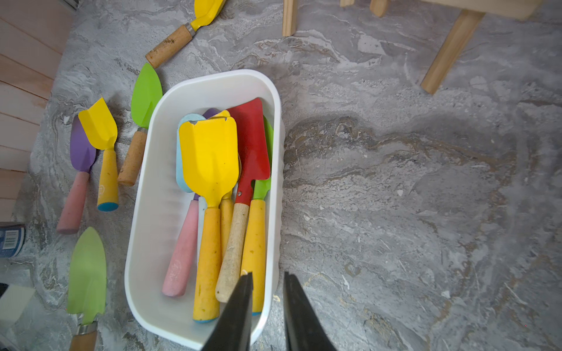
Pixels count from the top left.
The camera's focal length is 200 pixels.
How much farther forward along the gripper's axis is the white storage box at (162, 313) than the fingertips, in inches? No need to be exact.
2 inches
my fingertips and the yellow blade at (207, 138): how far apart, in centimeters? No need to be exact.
18 centimeters
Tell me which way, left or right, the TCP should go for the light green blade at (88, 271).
left
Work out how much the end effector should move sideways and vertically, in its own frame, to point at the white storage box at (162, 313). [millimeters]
left by 104 millimeters / down by 111 millimeters
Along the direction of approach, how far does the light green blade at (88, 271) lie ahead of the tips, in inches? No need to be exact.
4 inches
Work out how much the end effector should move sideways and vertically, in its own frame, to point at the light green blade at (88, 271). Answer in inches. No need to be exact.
left by 8 inches / down by 4 inches
